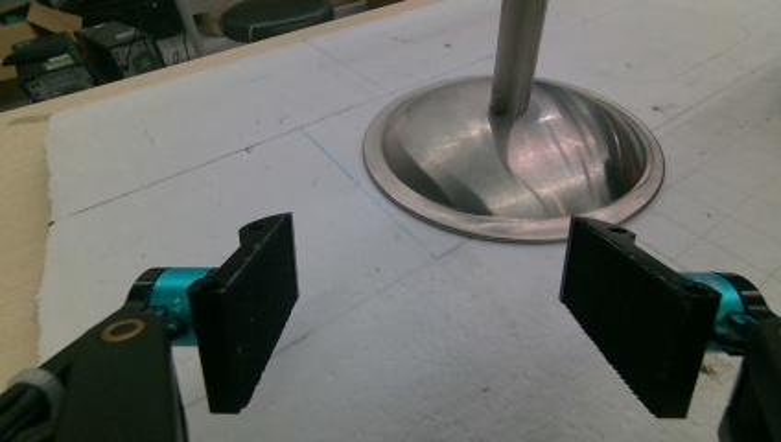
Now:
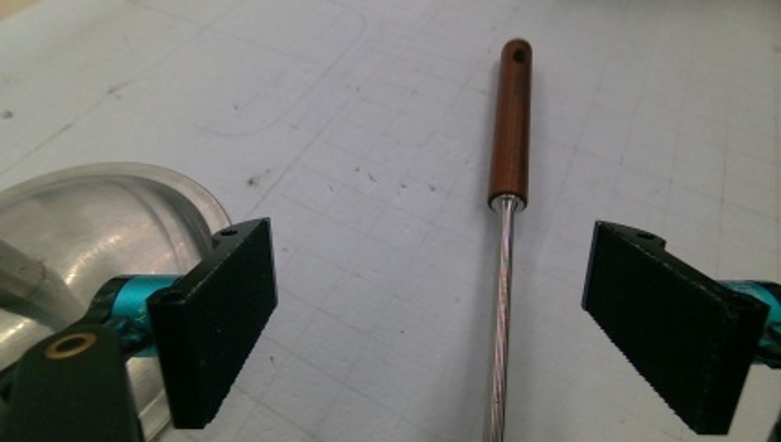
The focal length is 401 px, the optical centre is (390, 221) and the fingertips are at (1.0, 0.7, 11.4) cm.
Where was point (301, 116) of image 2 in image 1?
[695, 79]
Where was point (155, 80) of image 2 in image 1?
[553, 42]
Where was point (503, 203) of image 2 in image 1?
out of view
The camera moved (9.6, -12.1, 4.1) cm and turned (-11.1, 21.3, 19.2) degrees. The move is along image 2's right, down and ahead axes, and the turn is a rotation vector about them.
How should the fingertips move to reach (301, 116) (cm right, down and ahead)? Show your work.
Match in image 1: (695, 79)
Lens distortion: small
Corrected for the turn = (695, 79) rotated by (11.1, -21.3, -19.2) degrees = (458, -49)
Disparity in y = -49 - 116 = -165 px
Pixels from centre = -49 - 221 = -270 px
Depth = (focal length · move down - pixels from centre · move ahead) / disparity = (401 · (-12.1) - (-270) · 4.1) / (-165) = (-4852.1 - (-1107)) / (-165) = -3745.1 / (-165) = 22.7 cm
Right of the camera = (x - centre x) · depth / focal length = (301 - 390) · 22.7 / 401 = -5.0 cm
Down from the camera = (y - centre y) · depth / focal length = (116 - 221) · 22.7 / 401 = -5.9 cm
From the fingertips = (right, down, depth) - fingertips = (-5.0, -5.9, 22.7) - (1.0, 0.7, 11.4) = (-6.0, -6.6, 11.3) cm
Between the fingers? no
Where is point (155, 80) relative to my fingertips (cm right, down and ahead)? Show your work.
Match in image 1: (553, 42)
Lens distortion: small
Corrected for the turn = (553, 42) rotated by (11.1, -21.3, -19.2) degrees = (323, -71)
Disparity in x = 323 - 155 = 168 px
Pixels from centre = 323 - 390 = -67 px
Depth = (focal length · move right - pixels from centre · move ahead) / disparity = (401 · 9.6 - (-67) · 4.1) / 168 = (3849.6 - (-274.7)) / 168 = 4124.3 / 168 = 24.5 cm
Right of the camera ≈ -14.5 cm
Down from the camera ≈ -8.7 cm
From the fingertips = (right, down, depth) - fingertips = (-14.5, -8.7, 24.5) - (1.0, 0.7, 11.4) = (-15.5, -9.4, 13.1) cm
Between the fingers? no
